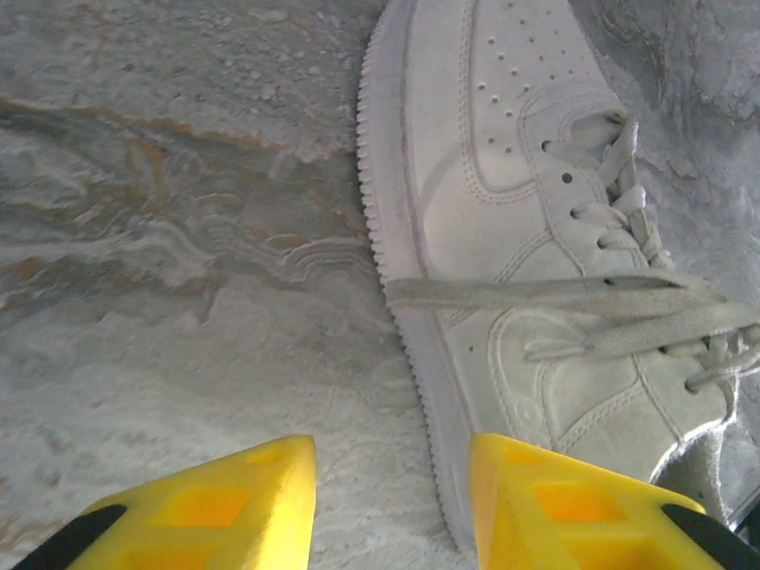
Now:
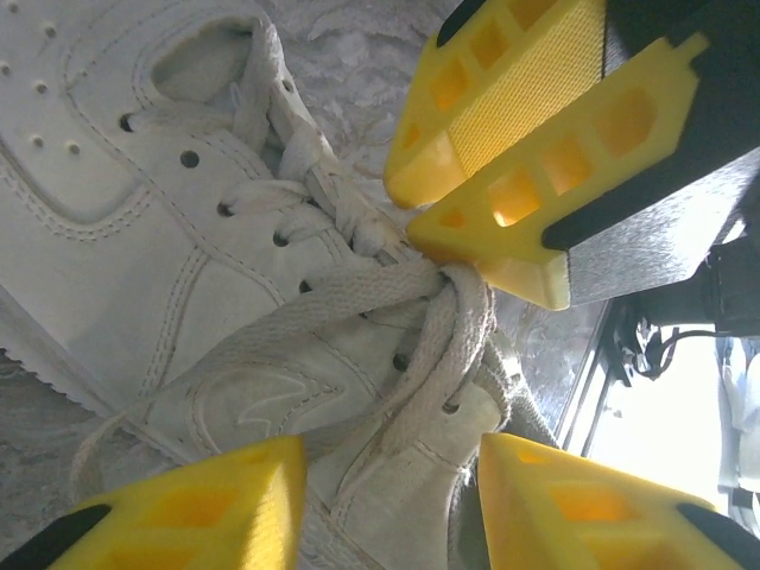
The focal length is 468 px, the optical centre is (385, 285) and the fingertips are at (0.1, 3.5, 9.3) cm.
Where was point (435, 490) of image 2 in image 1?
[657, 446]
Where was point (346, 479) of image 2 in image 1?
[587, 415]
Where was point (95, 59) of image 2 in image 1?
[544, 109]
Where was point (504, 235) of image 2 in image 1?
out of view
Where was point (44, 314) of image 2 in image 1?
[434, 234]
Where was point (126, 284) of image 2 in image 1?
[493, 235]
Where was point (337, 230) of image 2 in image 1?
[642, 252]
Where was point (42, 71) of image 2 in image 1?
[514, 106]
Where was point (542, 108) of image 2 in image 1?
out of view
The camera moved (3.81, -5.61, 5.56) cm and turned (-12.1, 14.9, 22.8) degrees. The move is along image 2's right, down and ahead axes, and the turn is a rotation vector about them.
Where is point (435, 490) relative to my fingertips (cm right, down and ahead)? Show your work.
Same point in image 1: (657, 446)
Lens distortion: small
With the camera's turn undone = (657, 446) rotated by (12.1, -14.9, -22.8) degrees = (527, 253)
Disparity in y = 253 - 490 = -237 px
Pixels from centre = 253 - 285 = -32 px
Depth = (focal length · move down - pixels from centre · move ahead) / disparity = (468 · (-5.61) - (-32) · 5.56) / (-237) = (-2625.48 - (-177.92)) / (-237) = -2447.56 / (-237) = 10.3 cm
Right of the camera = (x - centre x) · depth / focal length = (435 - 385) · 10.3 / 468 = 1.1 cm
Down from the camera = (y - centre y) · depth / focal length = (490 - 285) · 10.3 / 468 = 4.5 cm
From the fingertips = (right, down, depth) - fingertips = (1.1, 4.5, 10.3) - (0.1, 3.5, 9.3) = (1.0, 1.0, 1.0) cm
Would closing now pinch that exact spot? maybe
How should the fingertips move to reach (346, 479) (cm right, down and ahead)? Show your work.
Same point in image 1: (587, 415)
Lens distortion: small
With the camera's turn undone = (587, 415) rotated by (12.1, -14.9, -22.8) degrees = (467, 253)
Disparity in y = 253 - 479 = -226 px
Pixels from centre = 253 - 285 = -32 px
Depth = (focal length · move down - pixels from centre · move ahead) / disparity = (468 · (-5.61) - (-32) · 5.56) / (-226) = (-2625.48 - (-177.92)) / (-226) = -2447.56 / (-226) = 10.8 cm
Right of the camera = (x - centre x) · depth / focal length = (346 - 385) · 10.8 / 468 = -0.9 cm
Down from the camera = (y - centre y) · depth / focal length = (479 - 285) · 10.8 / 468 = 4.5 cm
From the fingertips = (right, down, depth) - fingertips = (-0.9, 4.5, 10.8) - (0.1, 3.5, 9.3) = (-1.0, 1.0, 1.5) cm
Would closing now pinch that exact spot? maybe
